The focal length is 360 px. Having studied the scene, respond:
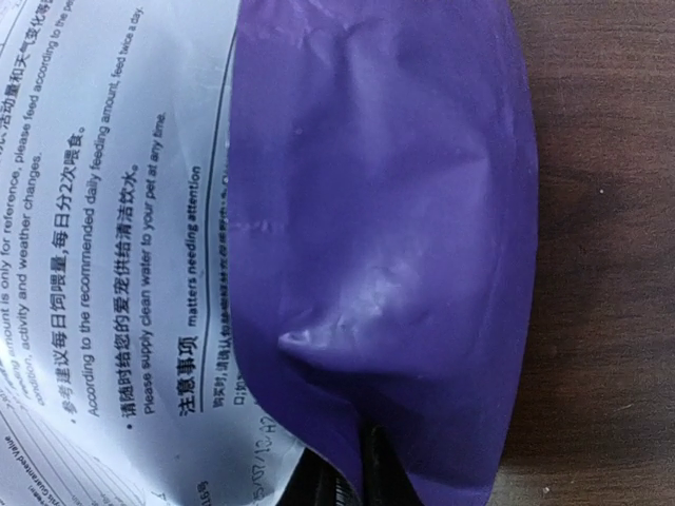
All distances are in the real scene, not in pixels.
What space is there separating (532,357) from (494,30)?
0.119 m

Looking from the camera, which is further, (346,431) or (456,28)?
(456,28)

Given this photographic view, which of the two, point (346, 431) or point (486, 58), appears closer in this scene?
point (346, 431)

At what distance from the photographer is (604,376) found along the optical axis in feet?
0.304

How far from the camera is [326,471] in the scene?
0.231 feet

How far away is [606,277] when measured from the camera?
9.5cm

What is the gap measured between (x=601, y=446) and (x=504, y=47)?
0.489 feet

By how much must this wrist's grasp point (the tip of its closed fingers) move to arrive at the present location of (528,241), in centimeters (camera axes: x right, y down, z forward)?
(5.9, -5.7, 1.4)

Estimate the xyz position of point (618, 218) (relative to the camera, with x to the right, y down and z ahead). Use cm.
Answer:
(9.2, -1.1, 9.4)

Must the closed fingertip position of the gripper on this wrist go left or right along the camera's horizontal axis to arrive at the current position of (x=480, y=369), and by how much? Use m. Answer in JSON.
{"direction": "right", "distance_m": 0.041}

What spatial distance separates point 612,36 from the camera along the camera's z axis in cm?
9.4

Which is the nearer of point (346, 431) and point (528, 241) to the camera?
point (346, 431)

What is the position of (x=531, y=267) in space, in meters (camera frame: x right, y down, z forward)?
(0.061, 0.005, 0.106)

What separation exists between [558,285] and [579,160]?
1.70 inches

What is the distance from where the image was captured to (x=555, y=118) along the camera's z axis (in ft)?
0.344

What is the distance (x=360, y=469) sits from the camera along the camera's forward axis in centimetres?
7.3

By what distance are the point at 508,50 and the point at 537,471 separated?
0.155 meters

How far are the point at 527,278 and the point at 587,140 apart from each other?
0.176ft

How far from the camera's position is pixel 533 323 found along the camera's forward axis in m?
0.106

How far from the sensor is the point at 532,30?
0.354ft

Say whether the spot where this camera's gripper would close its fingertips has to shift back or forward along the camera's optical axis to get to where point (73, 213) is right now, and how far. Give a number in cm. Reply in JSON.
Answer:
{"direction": "back", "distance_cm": 2.4}

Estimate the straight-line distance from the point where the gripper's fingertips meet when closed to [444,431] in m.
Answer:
0.032

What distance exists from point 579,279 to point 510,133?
2.15 inches

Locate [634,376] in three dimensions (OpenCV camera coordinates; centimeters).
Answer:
(9.9, 4.3, 8.8)

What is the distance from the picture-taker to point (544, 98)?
0.106m
